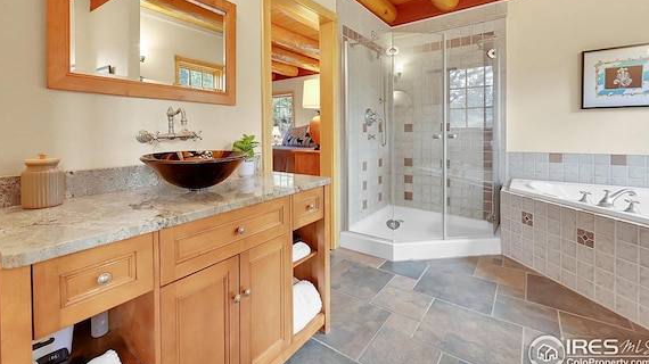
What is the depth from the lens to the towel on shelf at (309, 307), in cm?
147.6
